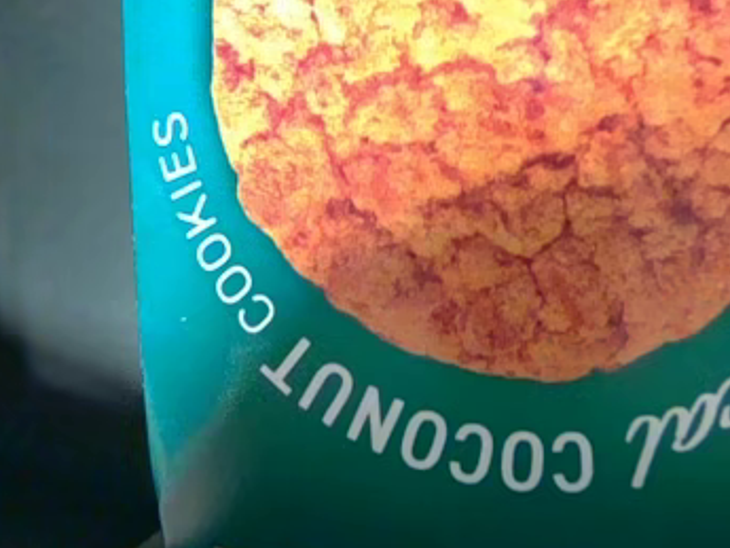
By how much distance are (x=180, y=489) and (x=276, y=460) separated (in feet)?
0.036

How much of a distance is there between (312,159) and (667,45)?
3.2 centimetres

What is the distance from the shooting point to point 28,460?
273 millimetres

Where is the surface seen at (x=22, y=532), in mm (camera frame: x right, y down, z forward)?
(-116, 89, 246)

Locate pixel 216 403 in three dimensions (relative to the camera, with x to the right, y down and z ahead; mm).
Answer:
(-13, 12, 65)

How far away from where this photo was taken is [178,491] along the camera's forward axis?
0.067 meters

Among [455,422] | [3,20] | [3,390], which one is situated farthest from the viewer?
[3,390]

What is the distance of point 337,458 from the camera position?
0.061 metres

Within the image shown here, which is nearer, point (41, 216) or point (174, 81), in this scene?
point (174, 81)

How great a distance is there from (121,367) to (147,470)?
0.041m

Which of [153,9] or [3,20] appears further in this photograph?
[3,20]

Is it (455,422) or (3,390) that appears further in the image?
(3,390)

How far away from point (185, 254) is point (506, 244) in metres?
0.029

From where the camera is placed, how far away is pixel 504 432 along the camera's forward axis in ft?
0.189

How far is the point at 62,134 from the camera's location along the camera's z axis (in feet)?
0.750

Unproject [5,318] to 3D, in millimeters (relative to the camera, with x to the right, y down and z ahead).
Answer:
(-125, 16, 257)

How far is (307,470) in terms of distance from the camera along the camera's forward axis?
0.204 feet

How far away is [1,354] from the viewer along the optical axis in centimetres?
26.2

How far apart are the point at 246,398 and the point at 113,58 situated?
180 mm

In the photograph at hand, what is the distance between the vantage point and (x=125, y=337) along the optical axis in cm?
24.3

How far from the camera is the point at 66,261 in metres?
0.242

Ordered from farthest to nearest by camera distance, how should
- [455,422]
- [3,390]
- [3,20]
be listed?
[3,390] > [3,20] > [455,422]

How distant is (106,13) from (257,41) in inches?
6.72
